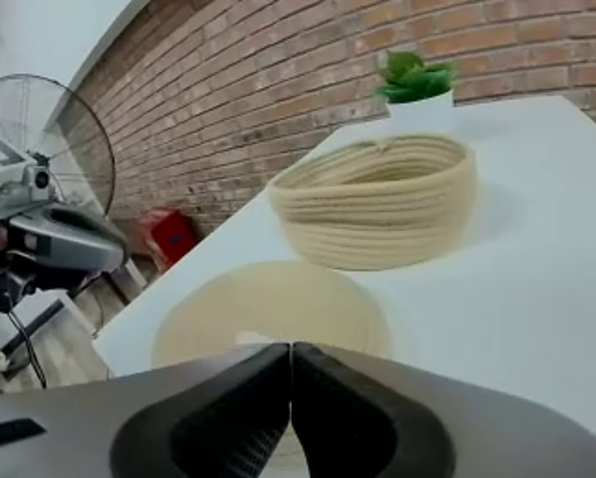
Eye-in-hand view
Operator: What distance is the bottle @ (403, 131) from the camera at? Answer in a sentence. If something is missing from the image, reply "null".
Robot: null
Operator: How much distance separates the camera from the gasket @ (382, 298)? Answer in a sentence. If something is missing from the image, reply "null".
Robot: null
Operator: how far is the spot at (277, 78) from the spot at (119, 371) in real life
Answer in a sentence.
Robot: From the spot at (119, 371) to the spot at (277, 78) it is 0.894 metres.
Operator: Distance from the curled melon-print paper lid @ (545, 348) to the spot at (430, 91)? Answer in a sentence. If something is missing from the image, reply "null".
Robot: null
